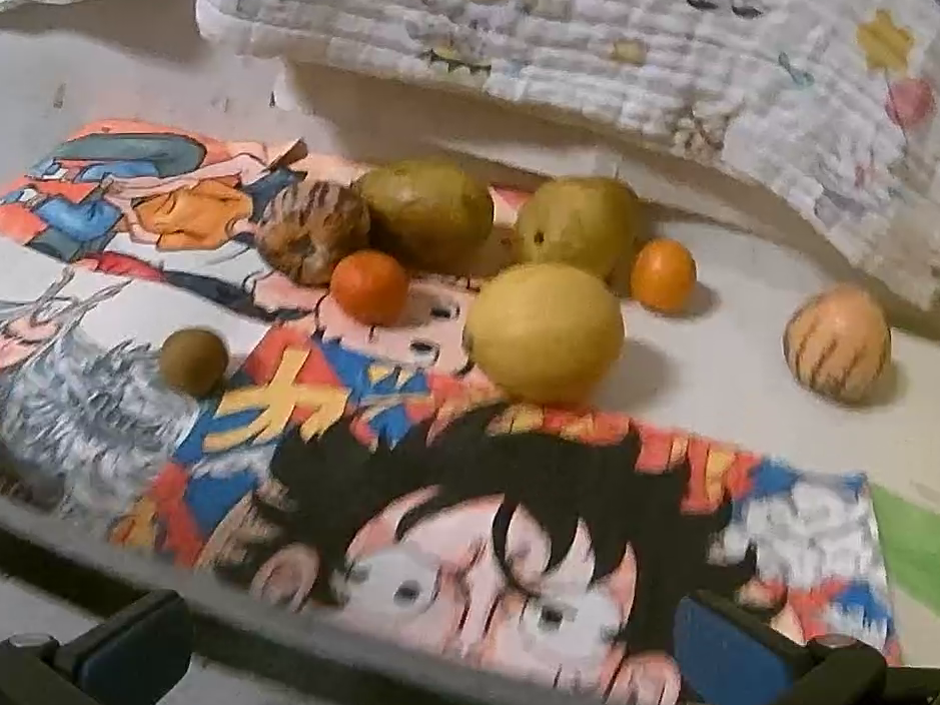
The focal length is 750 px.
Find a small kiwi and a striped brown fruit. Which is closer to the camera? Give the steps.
Small kiwi: pixel (193, 361), depth: about 27.9 cm
Striped brown fruit: pixel (310, 230), depth: about 32.7 cm
Compare the depths: 27.9 < 32.7
Closer: small kiwi
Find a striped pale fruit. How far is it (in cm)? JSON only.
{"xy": [835, 346], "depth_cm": 30.2}
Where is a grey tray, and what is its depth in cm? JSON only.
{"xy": [243, 658], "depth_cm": 20.2}
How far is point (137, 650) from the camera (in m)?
0.102
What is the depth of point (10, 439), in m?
0.257
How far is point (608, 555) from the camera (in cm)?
24.5
